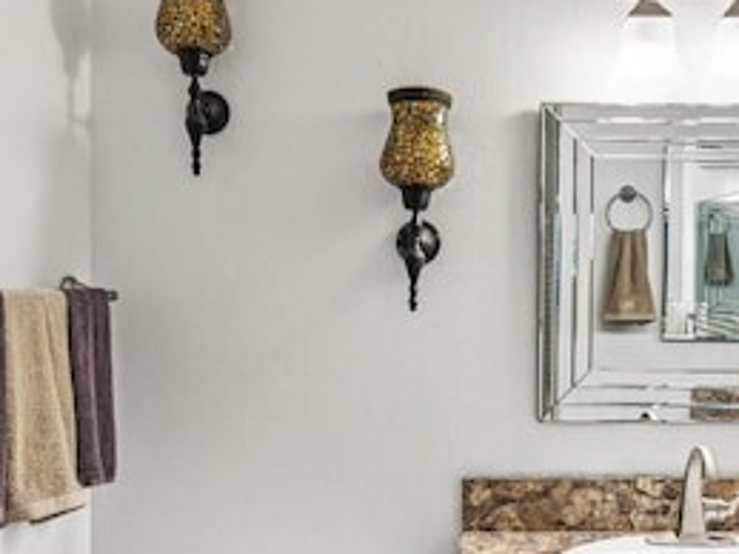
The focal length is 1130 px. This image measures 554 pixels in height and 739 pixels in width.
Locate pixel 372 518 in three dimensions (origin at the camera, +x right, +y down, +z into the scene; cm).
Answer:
(1, 46, 214)

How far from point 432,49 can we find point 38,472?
1042mm

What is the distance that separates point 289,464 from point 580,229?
709mm

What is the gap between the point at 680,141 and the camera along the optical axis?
2.09 meters

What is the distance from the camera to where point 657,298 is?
2.09 metres

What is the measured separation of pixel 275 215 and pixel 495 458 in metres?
0.62

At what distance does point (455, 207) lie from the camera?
213 cm

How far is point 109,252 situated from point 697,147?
113cm

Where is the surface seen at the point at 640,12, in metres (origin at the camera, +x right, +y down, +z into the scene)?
(0.50, -0.48, 2.03)

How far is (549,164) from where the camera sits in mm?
2104

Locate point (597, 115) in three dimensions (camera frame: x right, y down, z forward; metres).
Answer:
(0.43, -0.30, 2.10)

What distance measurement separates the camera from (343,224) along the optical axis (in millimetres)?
2148

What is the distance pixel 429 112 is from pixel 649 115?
1.40 feet

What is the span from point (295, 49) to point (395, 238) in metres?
0.40

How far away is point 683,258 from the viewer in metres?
2.09

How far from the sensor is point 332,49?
216 centimetres

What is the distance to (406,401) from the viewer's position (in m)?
2.14

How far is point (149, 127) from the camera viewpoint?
2.19m
